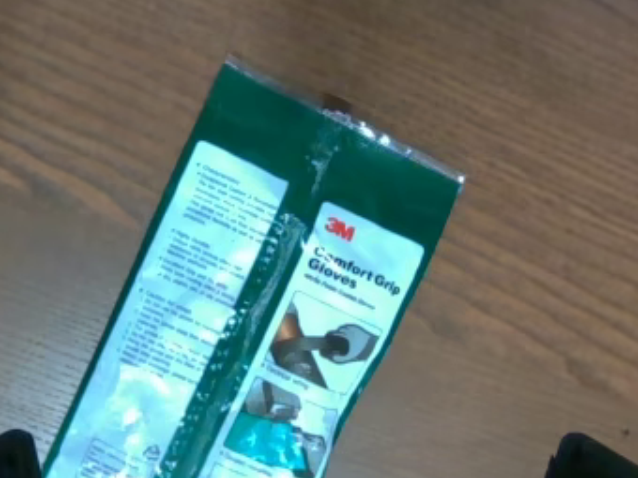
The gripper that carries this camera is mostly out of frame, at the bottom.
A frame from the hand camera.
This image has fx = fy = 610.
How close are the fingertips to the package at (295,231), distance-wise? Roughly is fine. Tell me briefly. Around 0.22 metres to the package at (295,231).
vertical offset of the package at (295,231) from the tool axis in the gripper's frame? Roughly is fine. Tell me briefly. Shift 0.05 metres down.
